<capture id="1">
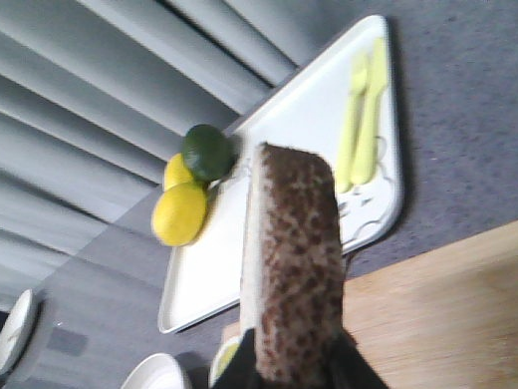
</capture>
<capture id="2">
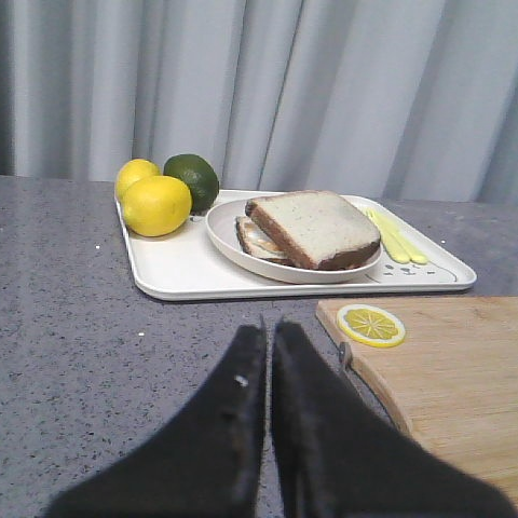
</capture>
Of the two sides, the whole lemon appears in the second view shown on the left.
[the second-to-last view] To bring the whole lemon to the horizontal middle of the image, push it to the right.
